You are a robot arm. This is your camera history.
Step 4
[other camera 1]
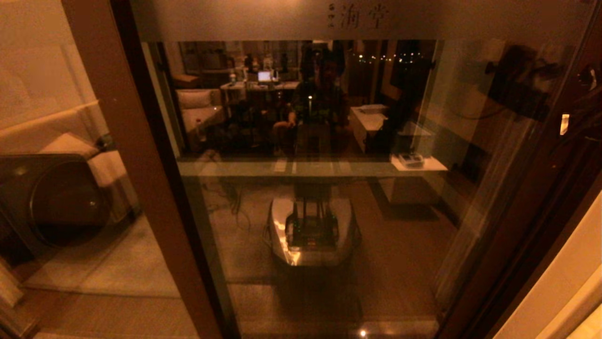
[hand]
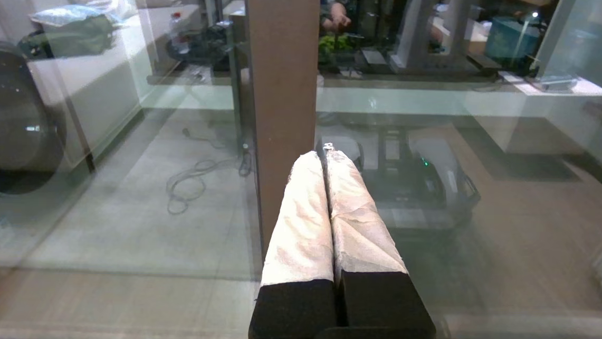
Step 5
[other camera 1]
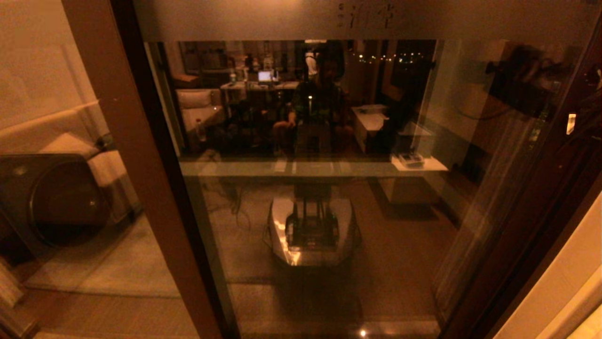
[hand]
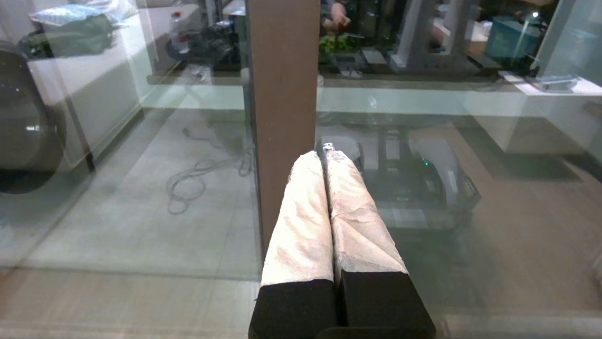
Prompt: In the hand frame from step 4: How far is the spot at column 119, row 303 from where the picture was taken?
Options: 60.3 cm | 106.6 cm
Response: 106.6 cm

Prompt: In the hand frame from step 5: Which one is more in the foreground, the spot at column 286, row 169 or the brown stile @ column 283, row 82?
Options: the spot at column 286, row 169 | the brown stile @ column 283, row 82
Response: the brown stile @ column 283, row 82

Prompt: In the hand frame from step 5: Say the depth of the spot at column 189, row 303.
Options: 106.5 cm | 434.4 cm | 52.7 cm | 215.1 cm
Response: 106.5 cm

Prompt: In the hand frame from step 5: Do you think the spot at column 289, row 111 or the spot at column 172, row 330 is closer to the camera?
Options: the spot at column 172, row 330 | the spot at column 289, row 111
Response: the spot at column 289, row 111

